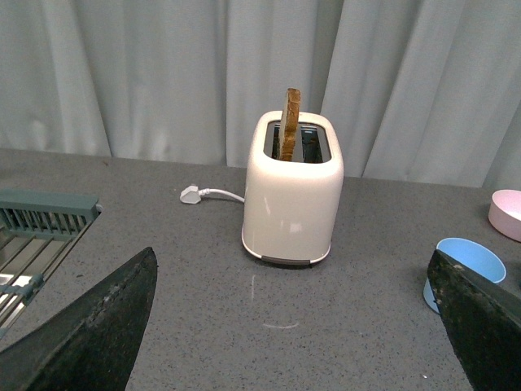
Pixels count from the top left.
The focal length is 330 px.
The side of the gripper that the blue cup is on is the right.
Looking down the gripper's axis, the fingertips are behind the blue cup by 26 cm.
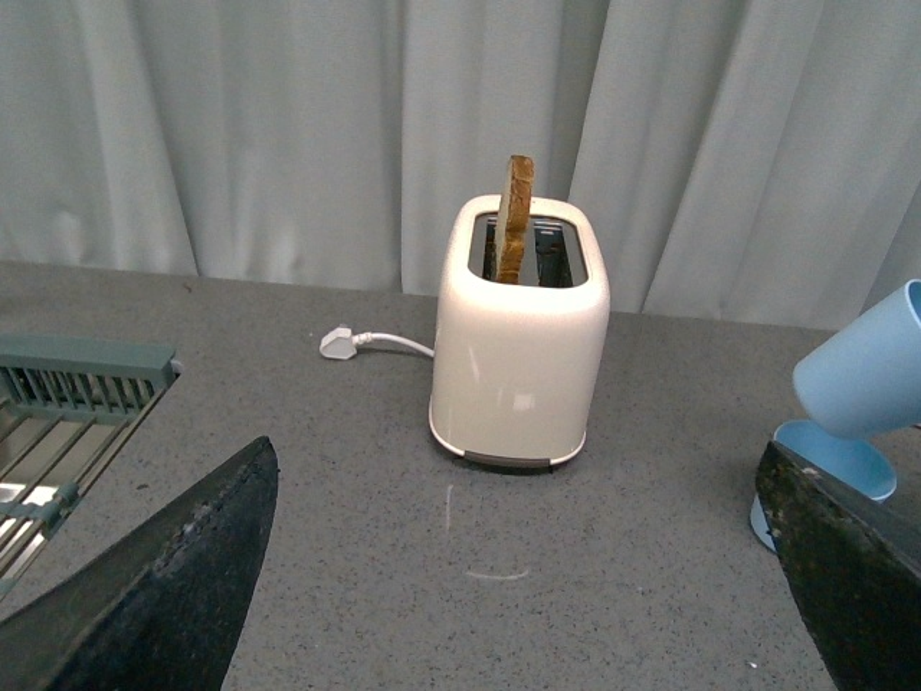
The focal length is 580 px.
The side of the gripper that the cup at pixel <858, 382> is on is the right.
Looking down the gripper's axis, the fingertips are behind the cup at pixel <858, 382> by 22 cm.
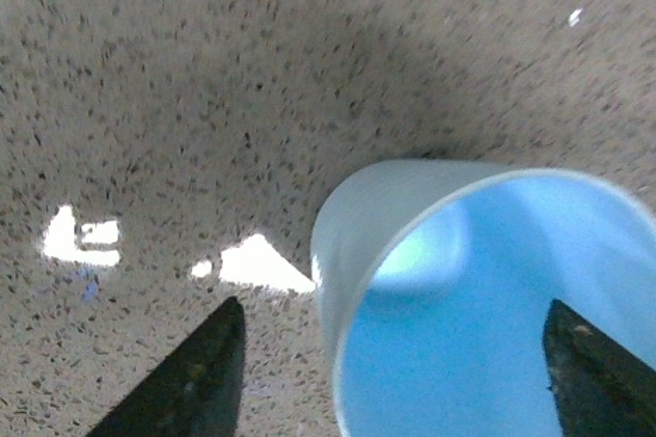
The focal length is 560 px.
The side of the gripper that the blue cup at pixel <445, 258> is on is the right.
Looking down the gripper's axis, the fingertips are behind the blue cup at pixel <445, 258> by 8 cm.
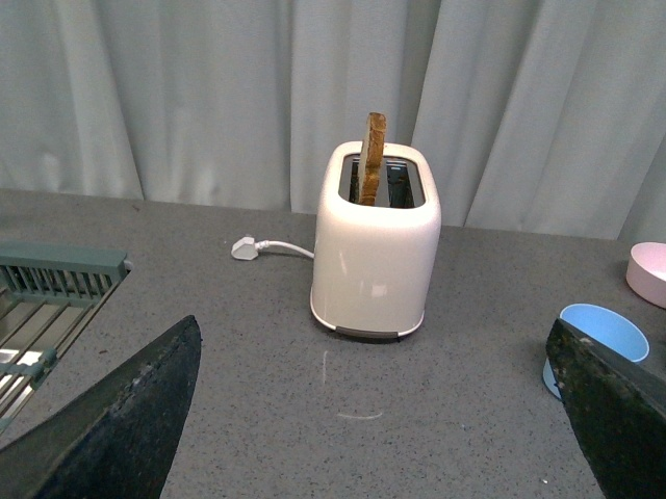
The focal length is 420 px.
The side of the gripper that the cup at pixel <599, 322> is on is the right.
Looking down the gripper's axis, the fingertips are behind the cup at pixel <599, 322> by 26 cm.
